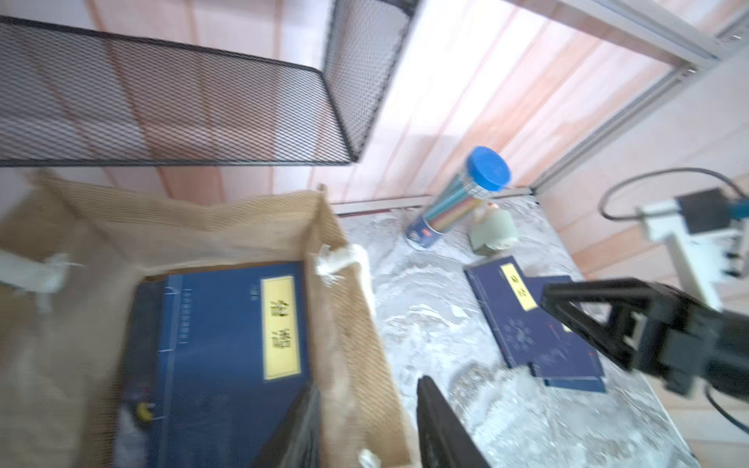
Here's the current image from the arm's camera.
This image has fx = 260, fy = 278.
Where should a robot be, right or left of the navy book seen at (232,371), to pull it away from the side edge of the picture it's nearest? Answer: right
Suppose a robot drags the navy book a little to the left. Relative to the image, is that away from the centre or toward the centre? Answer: away from the centre
